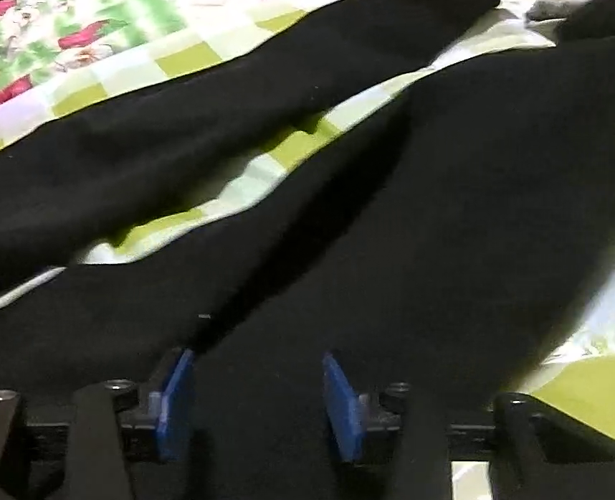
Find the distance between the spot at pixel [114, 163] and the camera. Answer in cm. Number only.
33.4
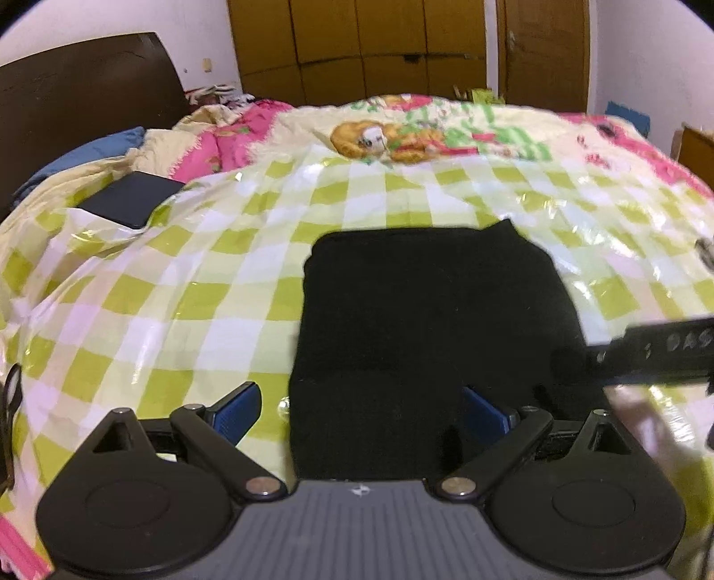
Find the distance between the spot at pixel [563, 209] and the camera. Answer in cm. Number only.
41.7
